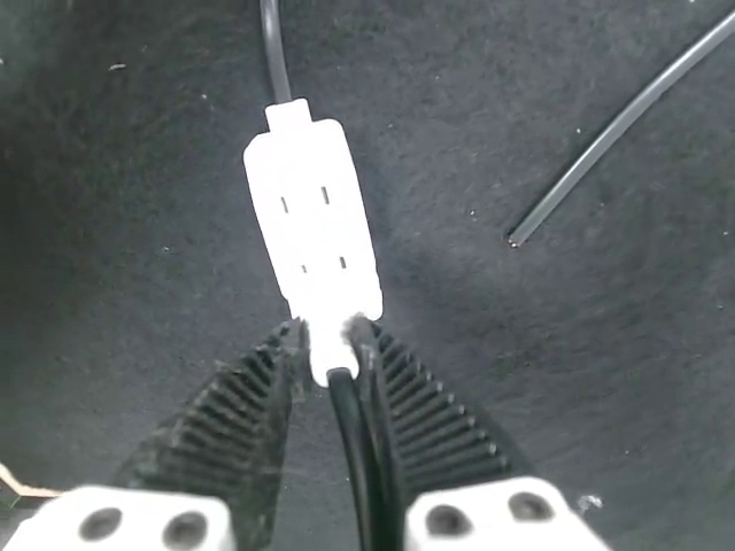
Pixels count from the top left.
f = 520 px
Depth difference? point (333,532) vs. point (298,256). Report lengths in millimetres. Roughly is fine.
77 mm
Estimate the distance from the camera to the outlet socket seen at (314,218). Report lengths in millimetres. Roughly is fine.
144 mm
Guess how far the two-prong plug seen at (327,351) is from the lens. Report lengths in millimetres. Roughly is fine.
128 mm
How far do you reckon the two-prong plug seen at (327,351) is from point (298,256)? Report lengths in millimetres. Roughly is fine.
31 mm
